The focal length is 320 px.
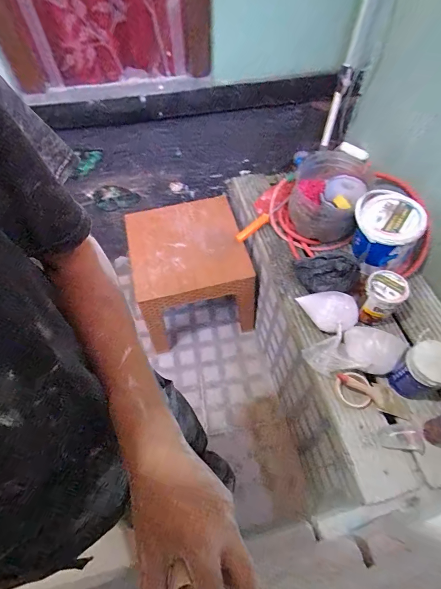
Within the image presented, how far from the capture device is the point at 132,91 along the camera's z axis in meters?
0.993

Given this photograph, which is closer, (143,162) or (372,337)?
(372,337)

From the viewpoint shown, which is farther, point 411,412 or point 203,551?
point 411,412

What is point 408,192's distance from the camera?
95.4 centimetres

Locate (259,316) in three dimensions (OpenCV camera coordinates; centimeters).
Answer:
(18.3, 10.3, 150.0)

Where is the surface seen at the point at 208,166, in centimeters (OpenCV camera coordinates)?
(-5.0, -51.7, 128.5)

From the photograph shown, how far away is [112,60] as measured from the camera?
0.935 metres

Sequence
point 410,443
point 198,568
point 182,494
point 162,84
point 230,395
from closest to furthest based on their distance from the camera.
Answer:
point 198,568
point 182,494
point 410,443
point 162,84
point 230,395

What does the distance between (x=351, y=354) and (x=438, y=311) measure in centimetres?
33.4

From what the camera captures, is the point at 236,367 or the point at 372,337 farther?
the point at 236,367

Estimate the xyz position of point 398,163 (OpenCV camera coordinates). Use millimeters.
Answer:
(681, -502, 1212)

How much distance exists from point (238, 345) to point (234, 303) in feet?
0.669

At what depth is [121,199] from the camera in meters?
1.312

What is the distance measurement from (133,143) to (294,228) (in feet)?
2.075

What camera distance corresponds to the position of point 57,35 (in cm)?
85.8

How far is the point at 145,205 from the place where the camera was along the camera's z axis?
1362 mm

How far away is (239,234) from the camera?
3.974ft

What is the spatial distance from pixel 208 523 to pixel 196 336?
132.7 cm

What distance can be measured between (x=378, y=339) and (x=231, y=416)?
0.752 metres

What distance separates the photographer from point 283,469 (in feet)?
3.893

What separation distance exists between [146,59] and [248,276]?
0.763 m

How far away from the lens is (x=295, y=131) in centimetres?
122.2

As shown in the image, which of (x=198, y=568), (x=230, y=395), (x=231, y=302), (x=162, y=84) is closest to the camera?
(x=198, y=568)
